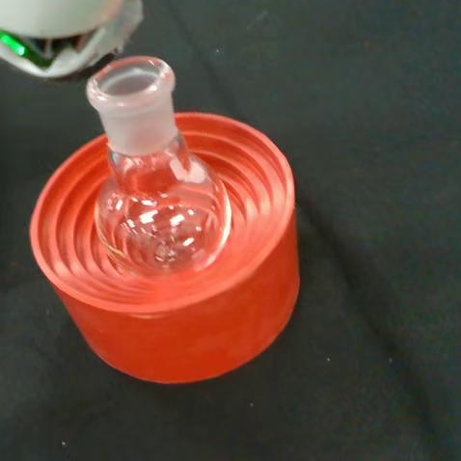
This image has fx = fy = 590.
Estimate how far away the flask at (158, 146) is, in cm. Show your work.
Actual size ≈ 7.5 cm
Edges: (153, 57), (166, 275)
Apparent size = √((166 - 153)² + (275 - 57)²) = 218 px
Distance = focal length · actual size / apparent size = 590 · 7.5 / 218 = 20.3 cm
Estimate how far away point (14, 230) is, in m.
0.285
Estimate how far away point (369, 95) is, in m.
0.293
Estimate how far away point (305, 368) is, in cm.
20.7
